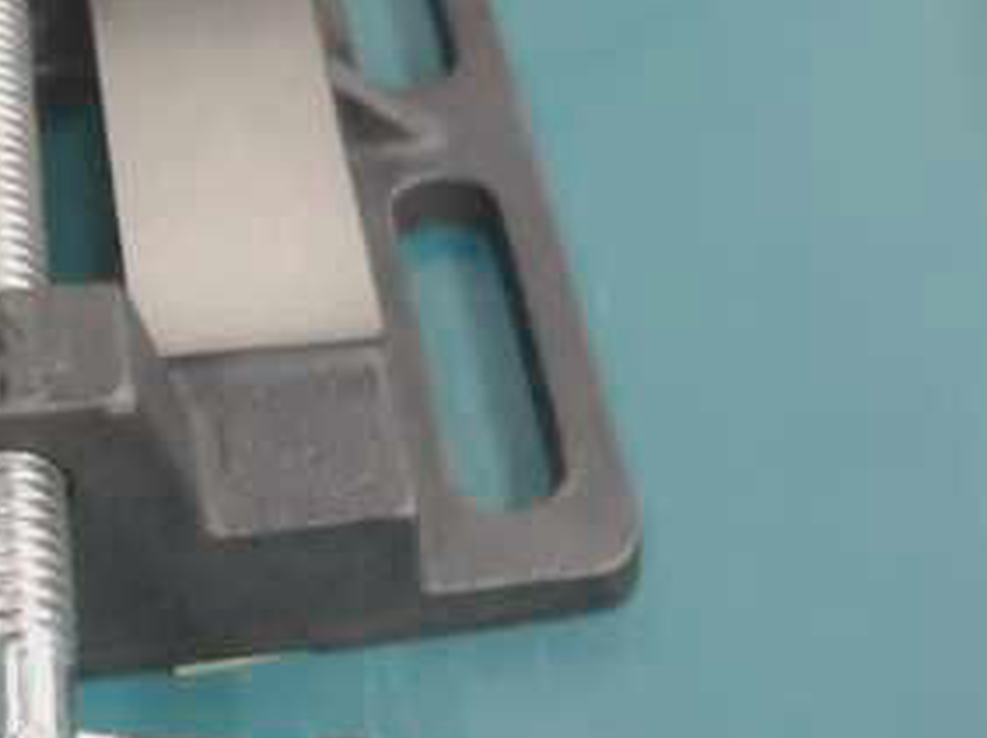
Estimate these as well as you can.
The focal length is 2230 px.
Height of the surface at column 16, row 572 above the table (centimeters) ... 4.7
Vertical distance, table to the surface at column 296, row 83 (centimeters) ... 2.8
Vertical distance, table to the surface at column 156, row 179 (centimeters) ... 2.8
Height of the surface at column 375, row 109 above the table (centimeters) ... 1.5
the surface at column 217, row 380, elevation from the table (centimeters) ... 2.8
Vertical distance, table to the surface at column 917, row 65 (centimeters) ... 0.0
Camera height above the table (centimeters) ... 25.8
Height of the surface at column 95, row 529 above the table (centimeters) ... 3.1
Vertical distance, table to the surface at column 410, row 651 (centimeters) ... 0.0
